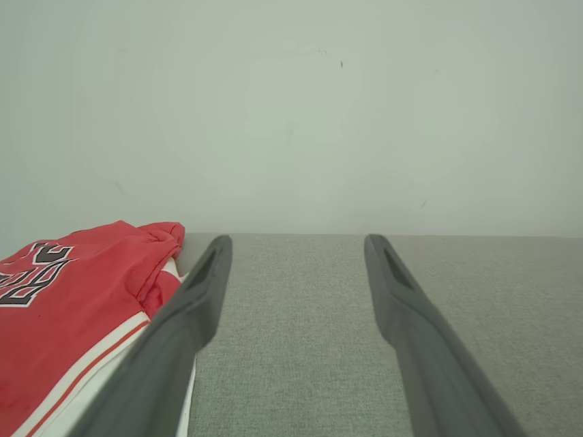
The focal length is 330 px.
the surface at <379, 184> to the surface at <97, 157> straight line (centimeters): 53.2
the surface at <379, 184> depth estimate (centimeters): 63.6
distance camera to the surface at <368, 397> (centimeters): 23.1
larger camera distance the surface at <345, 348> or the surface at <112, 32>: surface at <112, 32>
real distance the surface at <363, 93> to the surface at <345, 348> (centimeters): 45.9
